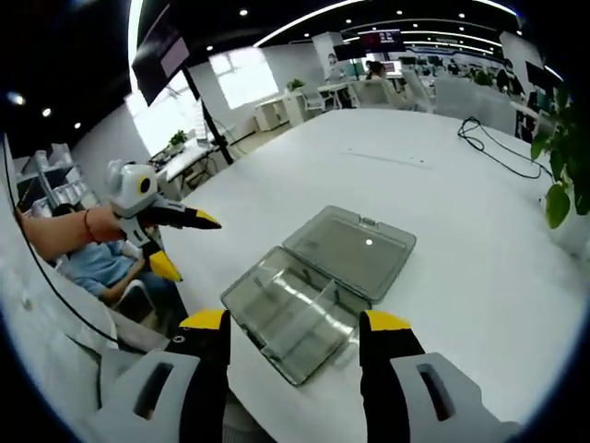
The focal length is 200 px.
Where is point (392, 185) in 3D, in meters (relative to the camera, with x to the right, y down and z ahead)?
(0.205, -0.087, 0.373)

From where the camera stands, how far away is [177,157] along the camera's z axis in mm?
2073

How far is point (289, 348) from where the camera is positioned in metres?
0.205

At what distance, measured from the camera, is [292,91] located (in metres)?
3.387

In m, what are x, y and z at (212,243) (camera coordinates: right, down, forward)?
(-0.190, 0.039, 0.418)

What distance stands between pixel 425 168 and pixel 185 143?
3705mm

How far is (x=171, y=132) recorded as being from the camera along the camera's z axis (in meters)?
3.585

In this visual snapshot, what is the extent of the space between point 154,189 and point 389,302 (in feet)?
1.208

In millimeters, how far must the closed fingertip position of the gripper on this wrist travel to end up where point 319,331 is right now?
114

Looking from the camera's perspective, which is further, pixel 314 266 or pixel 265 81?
pixel 265 81

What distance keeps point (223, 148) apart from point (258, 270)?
87.7cm

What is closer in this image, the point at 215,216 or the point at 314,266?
the point at 314,266

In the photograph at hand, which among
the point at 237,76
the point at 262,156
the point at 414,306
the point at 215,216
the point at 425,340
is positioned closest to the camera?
the point at 425,340

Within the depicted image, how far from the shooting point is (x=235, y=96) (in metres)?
4.118

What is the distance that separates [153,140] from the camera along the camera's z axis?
11.147 ft

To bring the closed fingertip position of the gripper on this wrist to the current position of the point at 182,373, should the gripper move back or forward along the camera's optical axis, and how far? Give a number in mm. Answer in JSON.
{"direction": "back", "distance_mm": 83}

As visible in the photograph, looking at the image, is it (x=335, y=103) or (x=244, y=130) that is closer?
(x=335, y=103)

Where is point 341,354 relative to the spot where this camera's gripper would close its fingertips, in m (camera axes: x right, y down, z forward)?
(0.039, 0.059, 0.026)

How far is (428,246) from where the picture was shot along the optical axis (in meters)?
0.244

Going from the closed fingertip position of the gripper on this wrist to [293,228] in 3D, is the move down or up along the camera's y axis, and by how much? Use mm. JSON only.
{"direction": "up", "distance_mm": 57}

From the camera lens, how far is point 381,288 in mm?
201

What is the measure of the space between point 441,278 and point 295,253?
0.684 feet

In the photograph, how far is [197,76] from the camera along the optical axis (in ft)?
10.860

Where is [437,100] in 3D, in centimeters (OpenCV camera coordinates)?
(71.6, -63.5, 63.1)

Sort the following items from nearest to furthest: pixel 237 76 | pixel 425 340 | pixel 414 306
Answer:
pixel 425 340, pixel 414 306, pixel 237 76

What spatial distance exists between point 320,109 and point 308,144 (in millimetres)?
3089

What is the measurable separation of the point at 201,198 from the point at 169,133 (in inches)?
177.15
